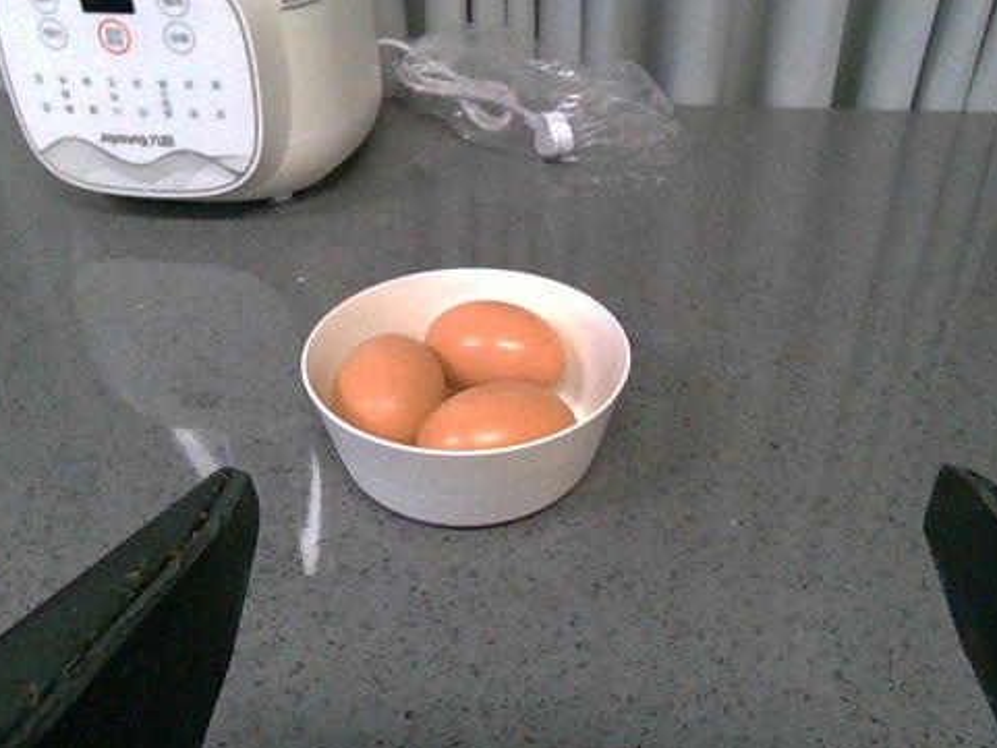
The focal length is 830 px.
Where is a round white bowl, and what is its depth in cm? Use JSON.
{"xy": [436, 487], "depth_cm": 26.7}
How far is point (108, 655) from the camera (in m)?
0.069
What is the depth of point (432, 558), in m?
0.279
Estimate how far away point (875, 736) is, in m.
0.225
